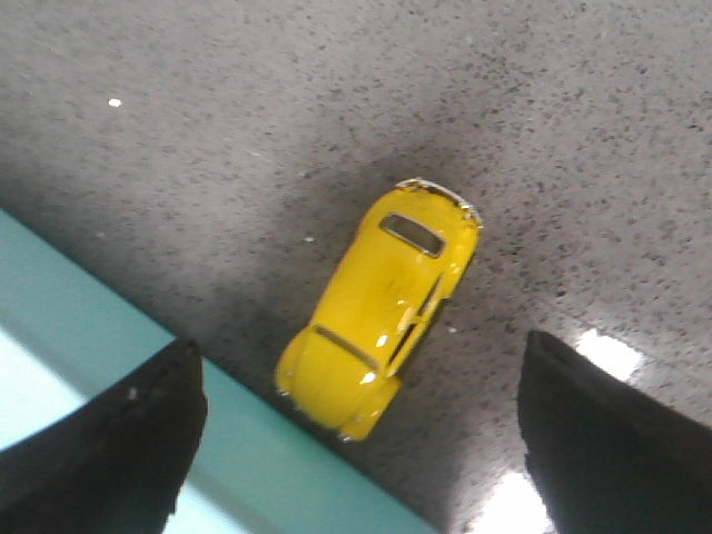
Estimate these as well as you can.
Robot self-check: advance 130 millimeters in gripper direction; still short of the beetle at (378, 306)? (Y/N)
N
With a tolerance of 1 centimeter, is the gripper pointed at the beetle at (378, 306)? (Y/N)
N
